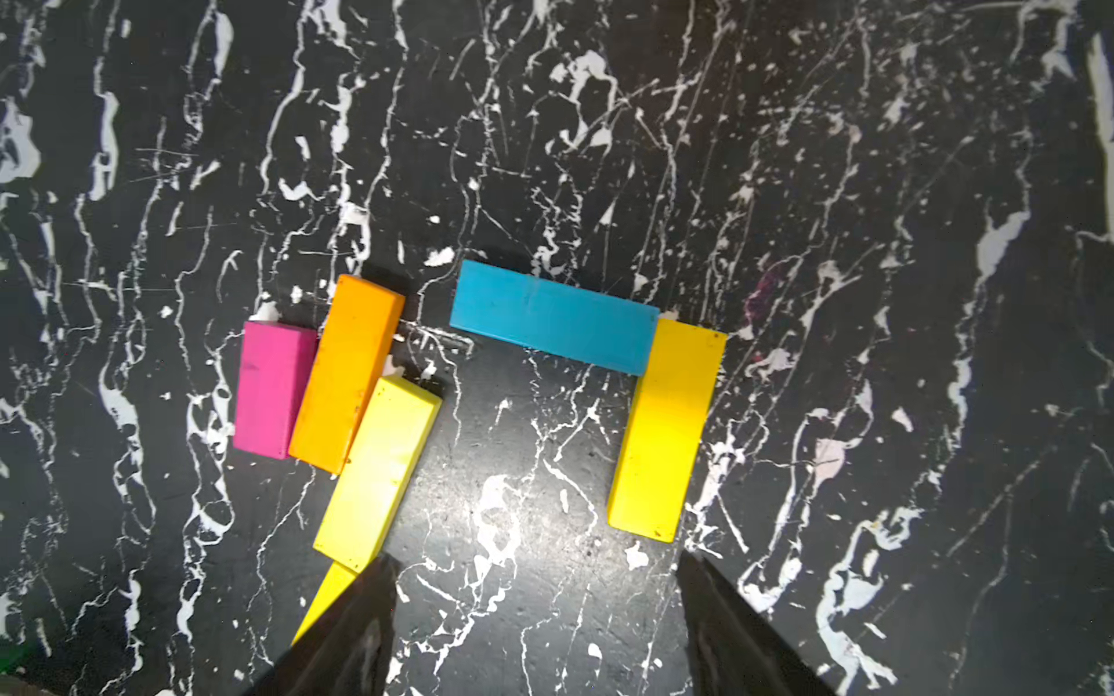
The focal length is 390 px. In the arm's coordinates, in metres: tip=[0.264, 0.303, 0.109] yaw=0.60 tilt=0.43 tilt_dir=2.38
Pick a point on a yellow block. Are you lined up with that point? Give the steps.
Yellow block: pixel (675, 387)
Spot straight below the gripper: (562, 456)
Error right in the image ≈ 0.049 m
Error up in the image ≈ 0.034 m
Image right, in the arm's axes = (cos(yaw), sin(yaw)) = (cos(0.60), sin(0.60)) = (0.825, 0.565)
Image up, in the arm's axes = (-sin(yaw), cos(yaw)) = (-0.565, 0.825)
Move = error right * image right + error up * image up = 0.049 * (0.825, 0.565) + 0.034 * (-0.565, 0.825) = (0.021, 0.056) m
Target = tip + move = (0.264, 0.303) + (0.021, 0.056) = (0.285, 0.359) m
Length of the move = sqrt(0.021^2 + 0.056^2) = 0.060 m
Lined up (within 0.02 m)? 0.060 >= 0.02, so no
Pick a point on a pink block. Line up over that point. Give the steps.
Pink block: pixel (276, 358)
Spot straight below the gripper: (562, 456)
Error right in the image ≈ -0.137 m
Error up in the image ≈ 0.042 m
Image right, in the arm's axes = (cos(yaw), sin(yaw)) = (cos(0.60), sin(0.60)) = (0.825, 0.565)
Image up, in the arm's axes = (-sin(yaw), cos(yaw)) = (-0.565, 0.825)
Move = error right * image right + error up * image up = -0.137 * (0.825, 0.565) + 0.042 * (-0.565, 0.825) = (-0.137, -0.043) m
Target = tip + move = (0.264, 0.303) + (-0.137, -0.043) = (0.127, 0.260) m
Length of the move = sqrt((-0.137)^2 + (-0.043)^2) = 0.144 m
Lined up to begin with (within 0.02 m)? 0.144 >= 0.02, so no
